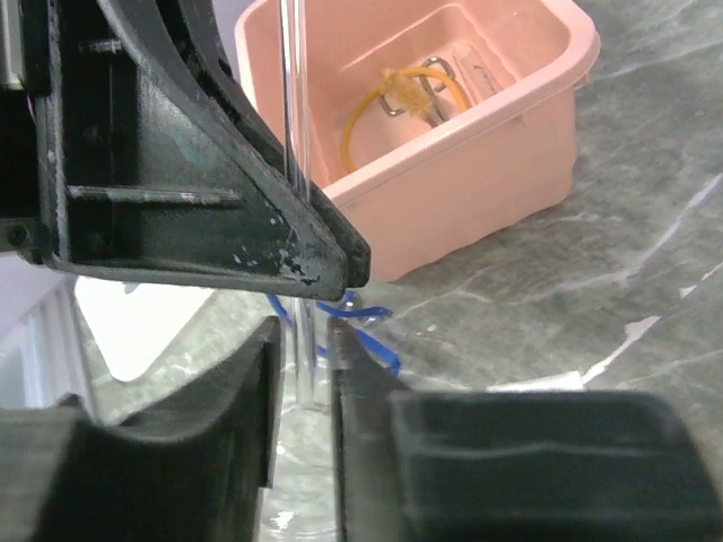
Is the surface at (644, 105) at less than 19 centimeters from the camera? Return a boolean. false
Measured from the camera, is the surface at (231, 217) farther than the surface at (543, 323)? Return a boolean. false
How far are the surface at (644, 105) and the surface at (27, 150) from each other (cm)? 42.1 centimeters
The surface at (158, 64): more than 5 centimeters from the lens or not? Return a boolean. true
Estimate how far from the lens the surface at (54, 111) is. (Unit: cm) 12.2 centimeters
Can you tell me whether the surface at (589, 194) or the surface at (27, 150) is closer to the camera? the surface at (27, 150)
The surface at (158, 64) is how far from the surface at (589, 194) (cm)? 34.2 centimeters
